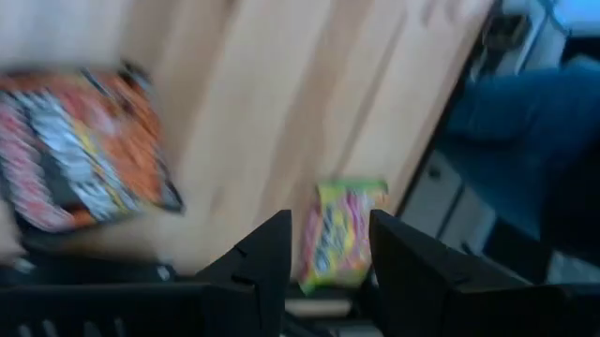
forward end effector travel left to the black packet at (80, 160) - 11.0 centimeters.
the black packet at (80, 160) lateral side vs the fingertips - Left.
